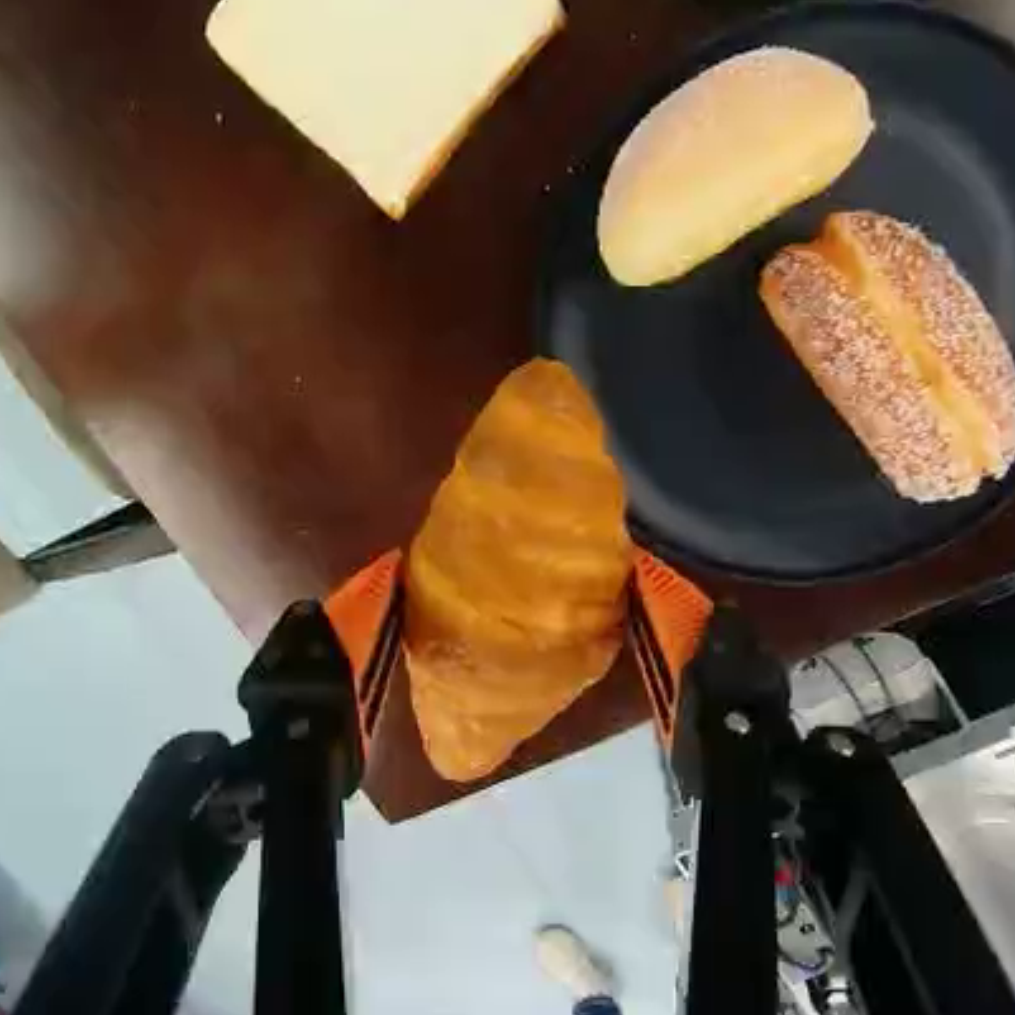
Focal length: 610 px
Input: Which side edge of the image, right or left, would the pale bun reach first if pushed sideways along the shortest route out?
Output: right
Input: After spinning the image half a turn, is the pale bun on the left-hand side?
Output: yes
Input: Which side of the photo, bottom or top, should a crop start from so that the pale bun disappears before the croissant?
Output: top
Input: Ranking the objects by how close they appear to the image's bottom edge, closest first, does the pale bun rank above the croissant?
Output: no
